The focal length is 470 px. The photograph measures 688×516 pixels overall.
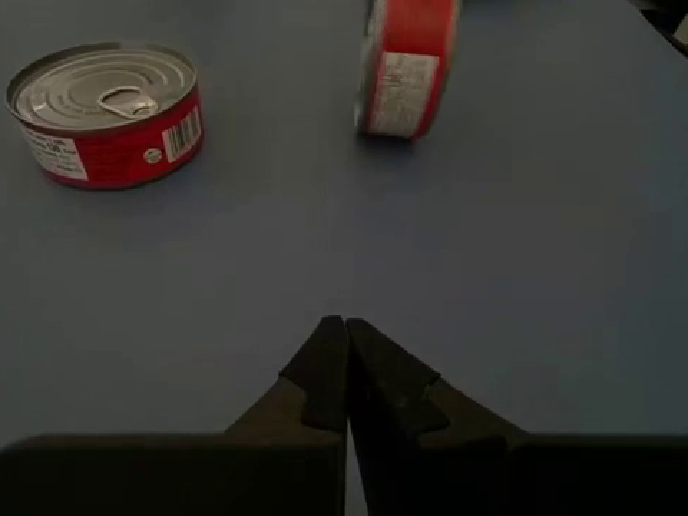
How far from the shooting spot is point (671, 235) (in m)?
0.217

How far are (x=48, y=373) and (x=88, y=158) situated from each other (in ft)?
0.304

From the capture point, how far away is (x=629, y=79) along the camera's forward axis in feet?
1.041

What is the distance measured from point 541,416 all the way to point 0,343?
0.182 meters

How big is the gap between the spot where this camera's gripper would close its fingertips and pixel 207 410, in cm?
6.2

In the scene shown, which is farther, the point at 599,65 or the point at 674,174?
the point at 599,65

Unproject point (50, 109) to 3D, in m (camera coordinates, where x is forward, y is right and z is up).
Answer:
(0.193, -0.128, 0.065)

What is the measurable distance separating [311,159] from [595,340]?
0.477 feet

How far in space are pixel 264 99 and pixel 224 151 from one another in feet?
0.177

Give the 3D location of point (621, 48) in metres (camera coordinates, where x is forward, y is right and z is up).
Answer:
(0.350, 0.199, 0.152)

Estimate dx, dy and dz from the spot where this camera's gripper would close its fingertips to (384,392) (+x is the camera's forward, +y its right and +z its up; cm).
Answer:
(-3.8, 0.5, 0.0)

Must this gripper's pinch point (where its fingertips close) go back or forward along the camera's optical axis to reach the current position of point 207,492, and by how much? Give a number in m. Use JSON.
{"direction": "back", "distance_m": 0.075}

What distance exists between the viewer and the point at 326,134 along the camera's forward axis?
24.8 cm

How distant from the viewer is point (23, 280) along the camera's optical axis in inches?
6.63

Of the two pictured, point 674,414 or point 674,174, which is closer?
point 674,414

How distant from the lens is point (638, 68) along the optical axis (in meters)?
0.330

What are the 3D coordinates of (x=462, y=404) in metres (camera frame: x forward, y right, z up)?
(0.068, 0.017, -0.021)

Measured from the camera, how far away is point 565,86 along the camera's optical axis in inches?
12.01

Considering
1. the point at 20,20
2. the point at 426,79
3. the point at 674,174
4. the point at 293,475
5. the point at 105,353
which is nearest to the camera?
the point at 293,475

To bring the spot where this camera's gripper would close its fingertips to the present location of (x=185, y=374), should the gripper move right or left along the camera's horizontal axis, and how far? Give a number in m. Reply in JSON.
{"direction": "left", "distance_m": 0.054}

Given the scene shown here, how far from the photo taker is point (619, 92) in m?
0.304

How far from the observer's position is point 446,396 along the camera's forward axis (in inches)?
2.77

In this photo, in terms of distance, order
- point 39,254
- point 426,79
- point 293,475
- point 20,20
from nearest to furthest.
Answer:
point 293,475, point 39,254, point 426,79, point 20,20

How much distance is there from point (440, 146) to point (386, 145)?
0.029 meters

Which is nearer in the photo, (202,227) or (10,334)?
(10,334)

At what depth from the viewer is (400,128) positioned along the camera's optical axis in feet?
0.743

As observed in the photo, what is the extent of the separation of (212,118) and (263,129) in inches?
1.18
